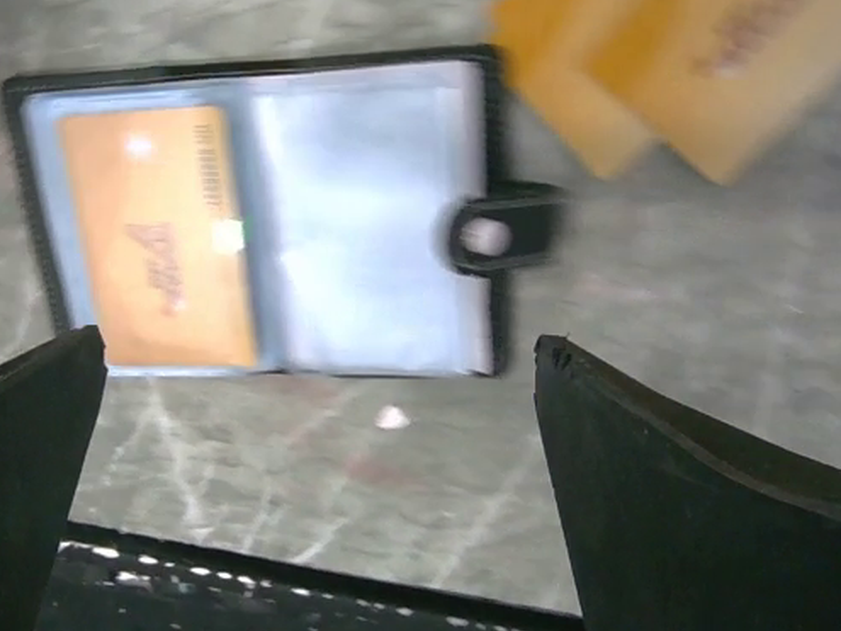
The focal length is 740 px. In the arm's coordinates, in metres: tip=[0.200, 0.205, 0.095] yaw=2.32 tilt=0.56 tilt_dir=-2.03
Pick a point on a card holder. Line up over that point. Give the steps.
Card holder: pixel (284, 223)
Spot straight below the gripper: (380, 226)
Offset right in the picture: about -0.030 m
Offset up in the picture: about -0.001 m
Picture right, in the arm's axes = (cos(yaw), sin(yaw)) = (cos(2.32), sin(2.32)) = (-0.681, 0.732)
Picture up, in the arm's axes = (-sin(yaw), cos(yaw)) = (-0.732, -0.681)
Move = offset right * picture right + offset up * picture up = -0.030 * (-0.681, 0.732) + (-0.001) * (-0.732, -0.681) = (0.021, -0.021) m
New position = tip + move = (0.200, 0.205) + (0.021, -0.021) = (0.221, 0.184) m
Length of the move = sqrt(0.021^2 + (-0.021)^2) = 0.030 m
Lined up before moving (within 0.02 m)? 0.030 >= 0.02, so no
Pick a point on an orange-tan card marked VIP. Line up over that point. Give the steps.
Orange-tan card marked VIP: pixel (150, 167)
Spot straight below the gripper: (380, 226)
Offset right in the picture: about -0.071 m
Offset up in the picture: about 0.015 m
Picture right, in the arm's axes = (cos(yaw), sin(yaw)) = (cos(2.32), sin(2.32)) = (-0.681, 0.732)
Picture up, in the arm's axes = (-sin(yaw), cos(yaw)) = (-0.732, -0.681)
Move = offset right * picture right + offset up * picture up = -0.071 * (-0.681, 0.732) + 0.015 * (-0.732, -0.681) = (0.037, -0.062) m
New position = tip + move = (0.200, 0.205) + (0.037, -0.062) = (0.237, 0.143) m
Length of the move = sqrt(0.037^2 + (-0.062)^2) = 0.072 m
Lined up before moving (within 0.02 m)? 0.072 >= 0.02, so no
